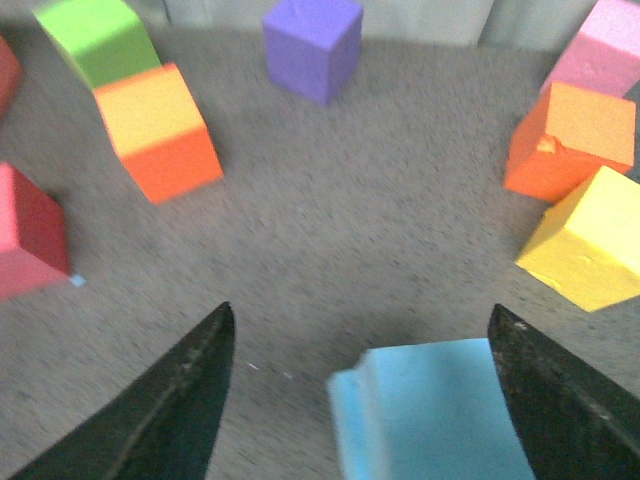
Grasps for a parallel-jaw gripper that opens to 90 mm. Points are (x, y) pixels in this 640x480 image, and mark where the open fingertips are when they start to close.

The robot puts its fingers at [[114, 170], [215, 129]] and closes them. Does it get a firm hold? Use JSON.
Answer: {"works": true}

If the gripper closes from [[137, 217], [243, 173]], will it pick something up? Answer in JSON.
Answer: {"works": false, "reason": "misses"}

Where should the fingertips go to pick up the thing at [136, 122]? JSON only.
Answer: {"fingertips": [[106, 157], [213, 118]]}

